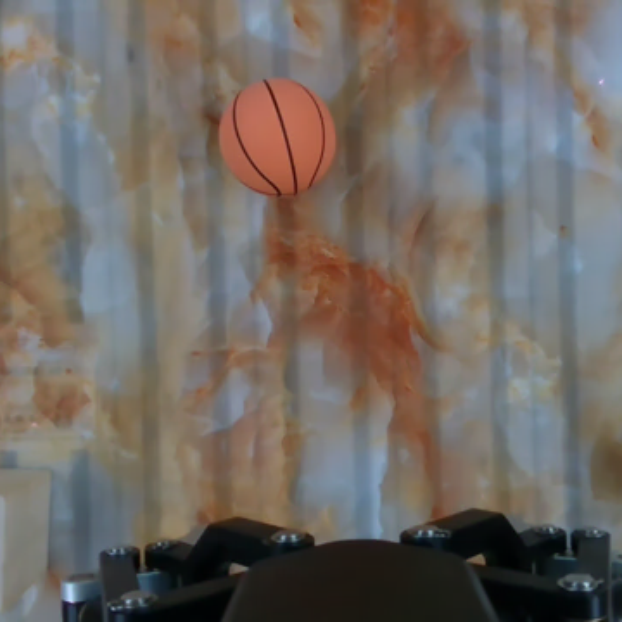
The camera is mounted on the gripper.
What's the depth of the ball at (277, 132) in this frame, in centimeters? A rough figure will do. About 39 centimeters.
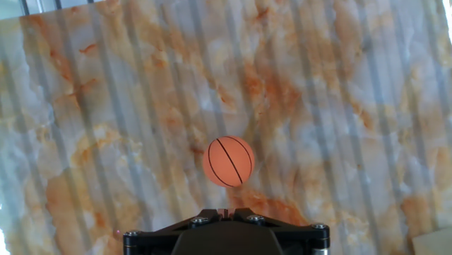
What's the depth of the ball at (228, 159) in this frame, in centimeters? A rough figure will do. About 35 centimeters.
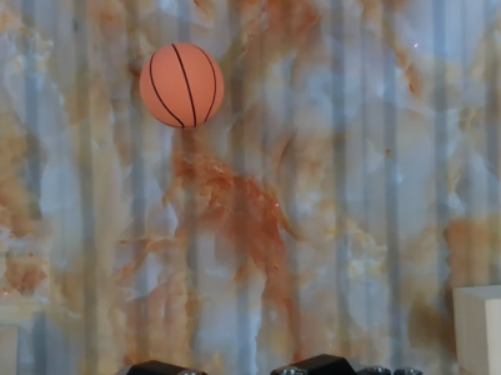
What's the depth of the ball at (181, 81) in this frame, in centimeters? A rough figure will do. About 39 centimeters.
